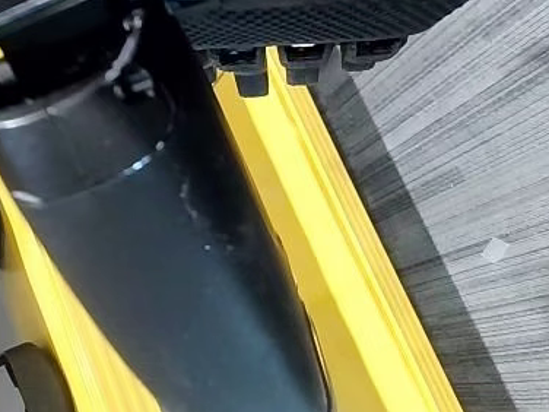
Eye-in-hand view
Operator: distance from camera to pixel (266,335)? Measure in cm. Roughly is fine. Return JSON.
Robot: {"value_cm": 7}
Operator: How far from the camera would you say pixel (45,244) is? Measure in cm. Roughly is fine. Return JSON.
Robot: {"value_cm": 6}
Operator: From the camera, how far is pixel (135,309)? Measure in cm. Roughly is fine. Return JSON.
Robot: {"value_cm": 7}
